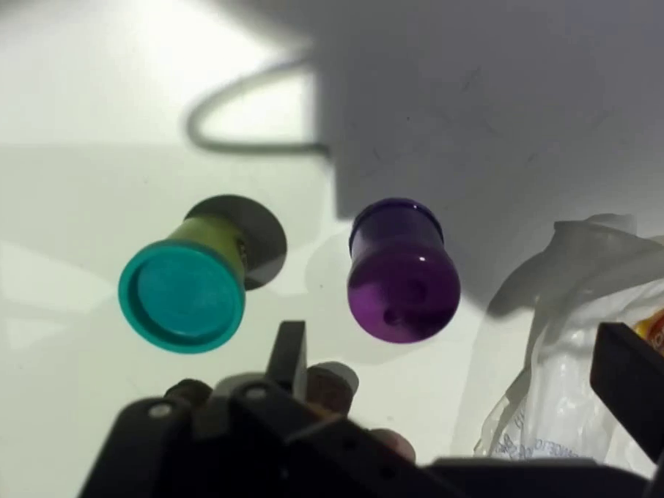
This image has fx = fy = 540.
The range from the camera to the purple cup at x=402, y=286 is 21.0 cm.
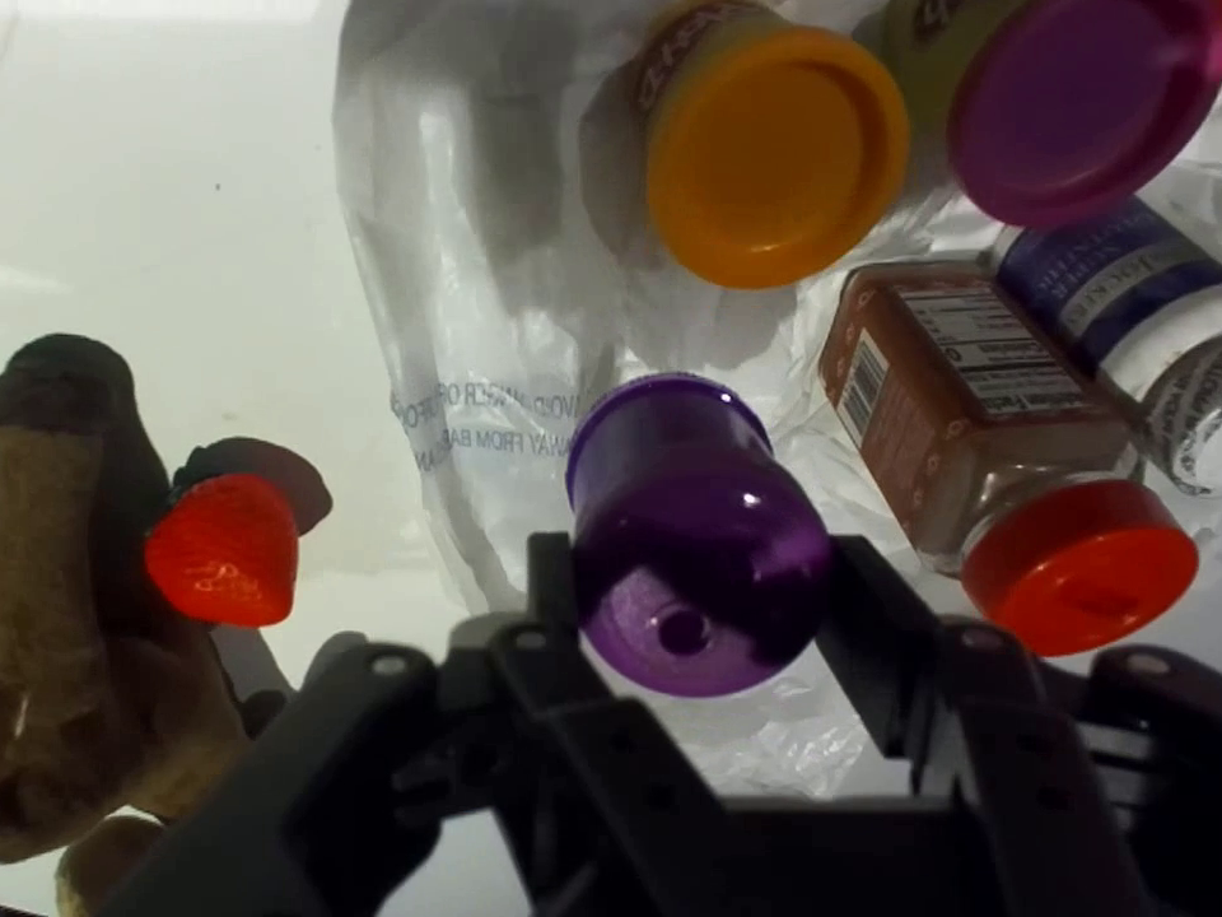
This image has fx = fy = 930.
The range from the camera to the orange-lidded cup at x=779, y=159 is 18.0 cm.
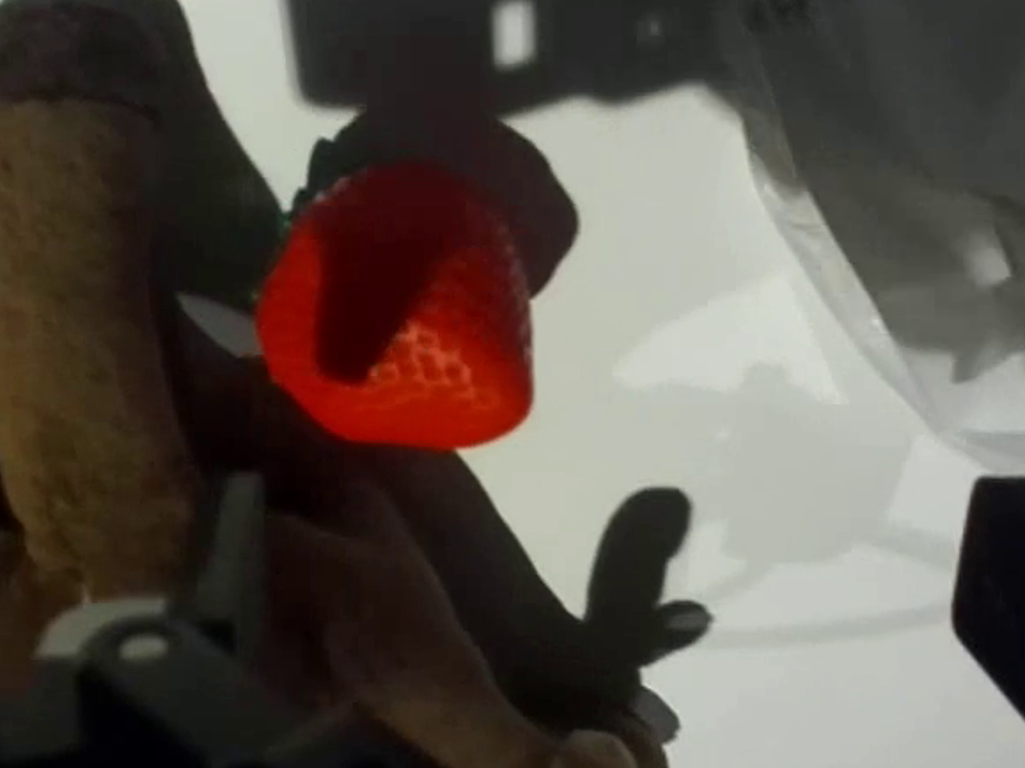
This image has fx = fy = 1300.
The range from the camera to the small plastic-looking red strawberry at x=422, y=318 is 19.0 cm.
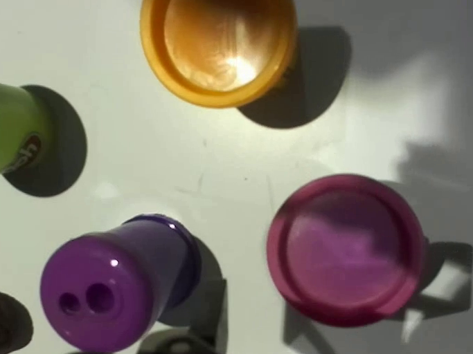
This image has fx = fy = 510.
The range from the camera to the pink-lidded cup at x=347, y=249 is 16.7 cm.
